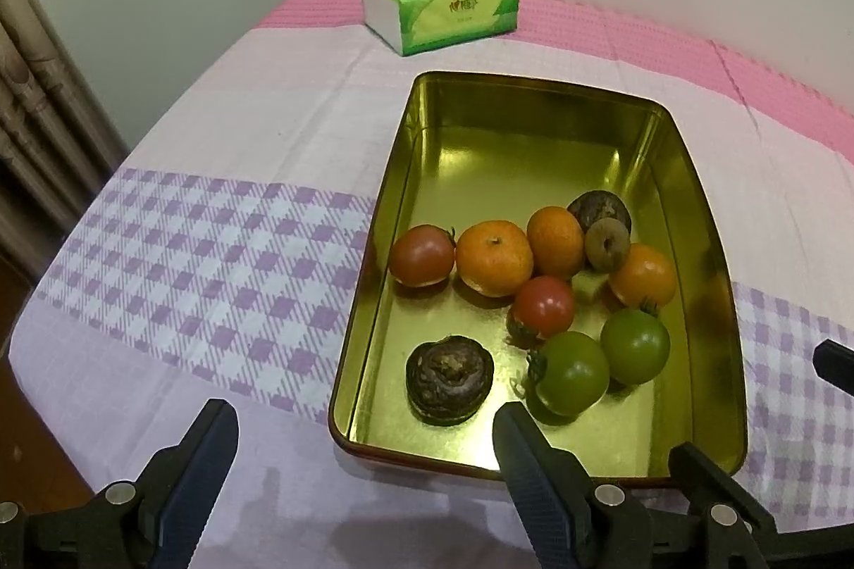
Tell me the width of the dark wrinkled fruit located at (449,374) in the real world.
0.038m.

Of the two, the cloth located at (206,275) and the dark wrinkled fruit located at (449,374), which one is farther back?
The cloth.

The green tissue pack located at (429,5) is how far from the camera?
0.315m.

